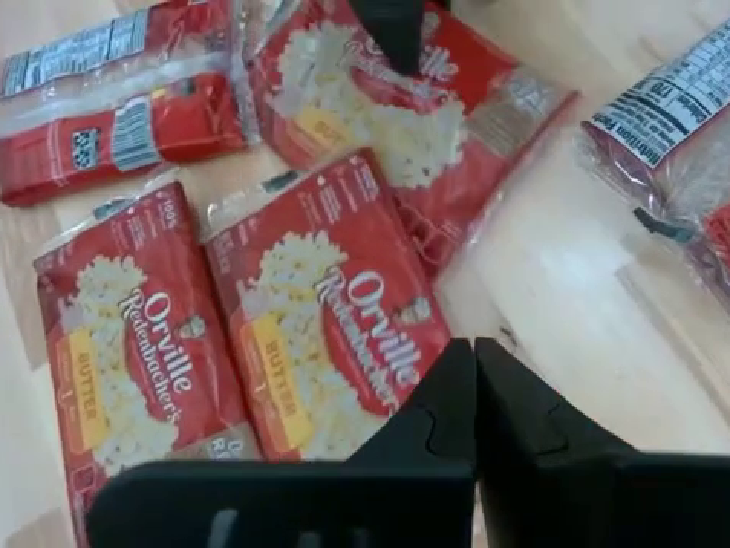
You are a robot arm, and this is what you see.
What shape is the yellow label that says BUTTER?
Roughly rectangular
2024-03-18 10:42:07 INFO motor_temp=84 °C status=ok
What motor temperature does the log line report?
The log line reports a motor temperature of 84 °C.
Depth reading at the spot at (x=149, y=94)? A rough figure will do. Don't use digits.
eleven inches
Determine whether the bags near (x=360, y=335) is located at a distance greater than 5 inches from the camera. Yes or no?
yes
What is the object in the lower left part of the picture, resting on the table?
It is a red packet of Orville Redenbacher's butter popcorn.
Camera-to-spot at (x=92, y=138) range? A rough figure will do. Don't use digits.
twelve inches
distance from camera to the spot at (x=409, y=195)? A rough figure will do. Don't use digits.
nine inches
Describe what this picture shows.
Several red popcorn packets in clear plastic wrap lie on a light wooden surface, with black gripper parts at the bottom of the view.
